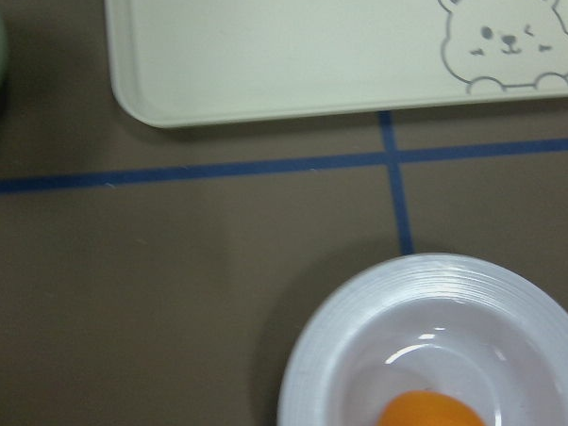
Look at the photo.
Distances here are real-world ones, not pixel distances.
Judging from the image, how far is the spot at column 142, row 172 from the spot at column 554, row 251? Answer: 30 centimetres
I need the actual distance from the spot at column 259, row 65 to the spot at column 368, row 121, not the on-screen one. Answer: Approximately 9 centimetres.
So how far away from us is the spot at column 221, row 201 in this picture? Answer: I'd say 31 centimetres.
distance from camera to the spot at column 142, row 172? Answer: Roughly 31 centimetres.
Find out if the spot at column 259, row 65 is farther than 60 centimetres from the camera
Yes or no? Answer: No
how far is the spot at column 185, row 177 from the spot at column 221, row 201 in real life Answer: Looks like 3 centimetres.
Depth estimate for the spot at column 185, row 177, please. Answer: It's about 31 centimetres away.
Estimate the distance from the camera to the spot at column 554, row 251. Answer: 32 centimetres from the camera.
